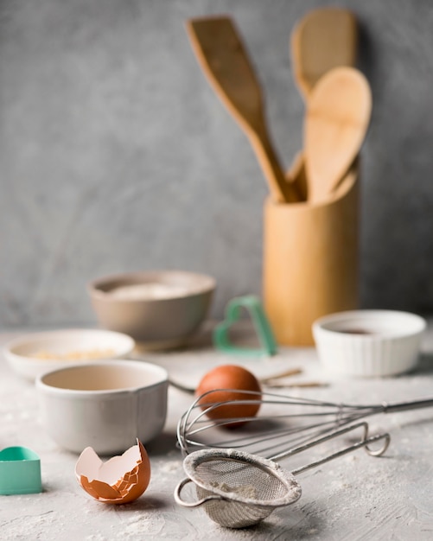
Operator: Depth comparison between the surface at (145, 113) and the white ceramic bowl near (104, 405): which is farther?
Robot: That would be the surface at (145, 113).
Operator: Range to the surface at (415, 391)?
Robot: I'd estimate 1.04 metres.
Operator: Estimate the real-world distance between the surface at (372, 61) and the white ceramic bowl near (104, 405).
Robot: roughly 0.57 metres
Operator: How much distance separates the camera from the surface at (296, 143)?
Robot: 1.29 metres or so.
Operator: What's the distance from my viewpoint to the surface at (372, 61)?
Robot: About 1.28 metres from the camera.
